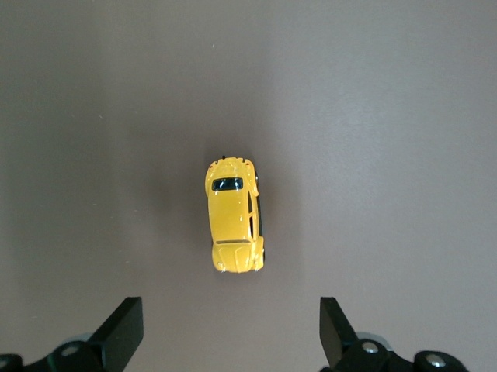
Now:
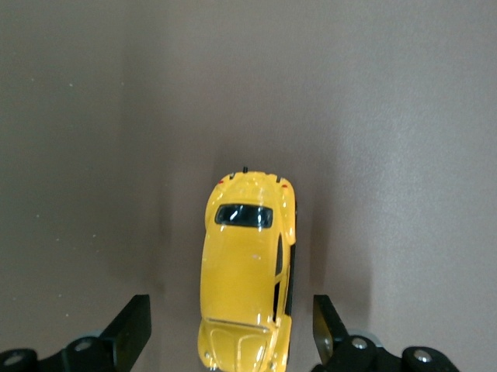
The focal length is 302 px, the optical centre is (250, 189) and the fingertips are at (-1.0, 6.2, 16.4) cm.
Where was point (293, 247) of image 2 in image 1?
[258, 197]
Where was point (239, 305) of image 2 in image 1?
[232, 231]
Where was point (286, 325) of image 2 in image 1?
[260, 240]
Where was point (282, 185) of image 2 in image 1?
[246, 163]
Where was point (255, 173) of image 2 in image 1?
[229, 158]
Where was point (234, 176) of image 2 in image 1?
[218, 162]
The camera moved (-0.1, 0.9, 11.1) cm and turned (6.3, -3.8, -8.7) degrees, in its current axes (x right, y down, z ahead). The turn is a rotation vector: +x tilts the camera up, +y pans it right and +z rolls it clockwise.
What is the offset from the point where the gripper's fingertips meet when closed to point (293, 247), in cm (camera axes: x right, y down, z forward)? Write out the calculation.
Match in image 1: (258, 197)
Lens distortion: small
Without the rotation = (258, 197) rotated by (-6.3, 3.8, 8.7) degrees = (274, 233)
Disparity in x = 274 - 293 = -19 px
Pixels from centre = 274 - 250 = 24 px
Depth = (focal length * move right - pixels from centre * move ahead) / disparity = (302 * (-0.1) - 24 * 11.1) / (-19) = (-30.2 - 266.4) / (-19) = -296.6 / (-19) = 15.6 cm
Right of the camera = (x - centre x) * depth / focal length = (293 - 250) * 15.6 / 302 = 2.2 cm
Down from the camera = (y - centre y) * depth / focal length = (247 - 189) * 15.6 / 302 = 3.0 cm
From the fingertips = (right, down, depth) - fingertips = (2.2, 3.0, 15.6) - (-1.0, 6.2, 16.4) = (3.2, -3.2, -0.8) cm
Between the fingers? no
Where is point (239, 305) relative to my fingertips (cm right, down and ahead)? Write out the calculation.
Match in image 1: (232, 231)
Lens distortion: too large to triangulate
Depth: about 13.1 cm
Right of the camera = (x - centre x) * depth / focal length = (239 - 250) * 13.1 / 302 = -0.5 cm
Down from the camera = (y - centre y) * depth / focal length = (305 - 189) * 13.1 / 302 = 5.0 cm
From the fingertips = (right, down, depth) - fingertips = (-0.5, 5.0, 13.1) - (-1.0, 6.2, 16.4) = (0.5, -1.2, -3.3) cm
Between the fingers? maybe
